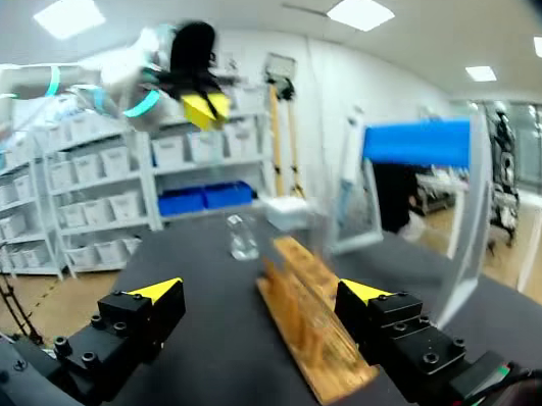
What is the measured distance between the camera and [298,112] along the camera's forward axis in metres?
2.497

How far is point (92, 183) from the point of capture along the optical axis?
4.772 ft

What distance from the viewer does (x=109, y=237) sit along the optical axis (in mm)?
1789

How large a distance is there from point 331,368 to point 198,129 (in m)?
2.275

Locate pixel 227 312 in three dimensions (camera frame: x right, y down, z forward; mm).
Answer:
(-66, 168, 295)

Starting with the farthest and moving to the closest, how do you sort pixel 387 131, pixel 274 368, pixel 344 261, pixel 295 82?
pixel 295 82 > pixel 344 261 > pixel 387 131 > pixel 274 368

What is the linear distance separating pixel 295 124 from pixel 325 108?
0.521 metres

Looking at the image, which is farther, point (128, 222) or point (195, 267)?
point (128, 222)

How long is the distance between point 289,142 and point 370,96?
5.466 feet

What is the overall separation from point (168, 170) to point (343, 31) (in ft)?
9.164

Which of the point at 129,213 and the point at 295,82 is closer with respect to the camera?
the point at 129,213

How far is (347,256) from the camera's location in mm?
437

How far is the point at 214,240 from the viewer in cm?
58.9

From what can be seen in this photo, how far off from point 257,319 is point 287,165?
7.682 feet

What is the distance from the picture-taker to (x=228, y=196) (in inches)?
72.02

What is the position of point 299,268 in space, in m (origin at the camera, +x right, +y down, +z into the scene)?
(0.036, 0.081, 0.257)

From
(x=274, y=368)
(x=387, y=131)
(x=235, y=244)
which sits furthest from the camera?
(x=235, y=244)

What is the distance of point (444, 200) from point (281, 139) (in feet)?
9.427

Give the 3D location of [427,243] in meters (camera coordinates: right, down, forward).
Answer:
(1.749, 0.438, 1.910)

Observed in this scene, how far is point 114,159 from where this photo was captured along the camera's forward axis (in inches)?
59.25

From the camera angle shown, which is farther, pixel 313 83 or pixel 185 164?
pixel 313 83

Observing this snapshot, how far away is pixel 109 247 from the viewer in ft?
5.268

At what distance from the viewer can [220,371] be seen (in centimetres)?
18.6
